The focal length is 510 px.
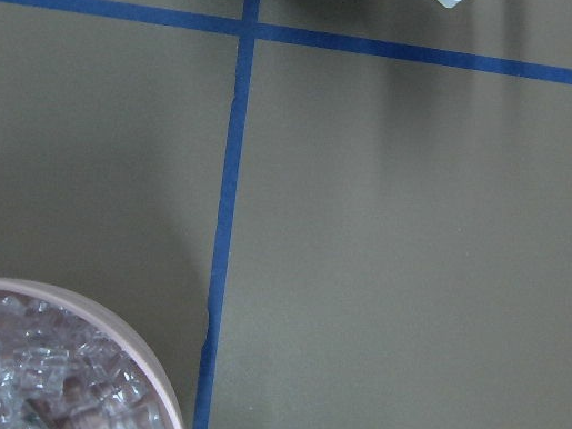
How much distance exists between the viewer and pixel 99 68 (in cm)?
31.9

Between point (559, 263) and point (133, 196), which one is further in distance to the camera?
point (559, 263)

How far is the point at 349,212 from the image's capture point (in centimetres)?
33.8

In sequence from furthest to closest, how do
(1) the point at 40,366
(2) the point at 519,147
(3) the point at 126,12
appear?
(2) the point at 519,147 > (3) the point at 126,12 > (1) the point at 40,366

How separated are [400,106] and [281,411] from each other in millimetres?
217

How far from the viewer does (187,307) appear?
33.5cm

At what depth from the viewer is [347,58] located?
0.329 meters

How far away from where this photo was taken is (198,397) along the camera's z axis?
341mm

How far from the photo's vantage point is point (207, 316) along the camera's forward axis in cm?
33.7

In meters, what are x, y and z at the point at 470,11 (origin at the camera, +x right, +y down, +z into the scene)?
(0.121, -0.133, 0.332)

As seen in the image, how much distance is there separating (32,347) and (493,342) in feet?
0.956

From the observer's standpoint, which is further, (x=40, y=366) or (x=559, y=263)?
(x=559, y=263)

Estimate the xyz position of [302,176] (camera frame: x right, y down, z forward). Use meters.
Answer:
(0.011, -0.025, 0.334)

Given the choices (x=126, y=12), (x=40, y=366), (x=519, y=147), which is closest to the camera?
(x=40, y=366)

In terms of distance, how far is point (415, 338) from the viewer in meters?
0.349

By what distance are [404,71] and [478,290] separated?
155mm

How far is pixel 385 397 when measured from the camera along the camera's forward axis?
1.151 ft

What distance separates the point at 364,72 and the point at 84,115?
18.0cm

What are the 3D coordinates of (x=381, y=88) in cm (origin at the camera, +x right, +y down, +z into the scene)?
(6.2, -8.2, 33.3)

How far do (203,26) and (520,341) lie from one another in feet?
0.979

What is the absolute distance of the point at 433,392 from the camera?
0.353 meters

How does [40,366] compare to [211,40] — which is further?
[211,40]

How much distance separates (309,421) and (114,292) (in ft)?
0.505
